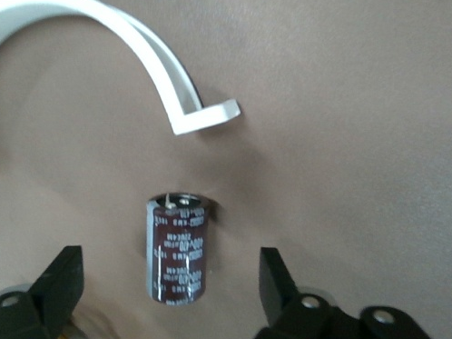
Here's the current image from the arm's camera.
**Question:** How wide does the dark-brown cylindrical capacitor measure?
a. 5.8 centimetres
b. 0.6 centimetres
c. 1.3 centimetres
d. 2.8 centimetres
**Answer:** d. 2.8 centimetres

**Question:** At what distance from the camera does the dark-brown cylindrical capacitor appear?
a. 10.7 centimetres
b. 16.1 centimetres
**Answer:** b. 16.1 centimetres

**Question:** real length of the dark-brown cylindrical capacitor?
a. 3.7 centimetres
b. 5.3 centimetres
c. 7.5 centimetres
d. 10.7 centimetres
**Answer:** b. 5.3 centimetres

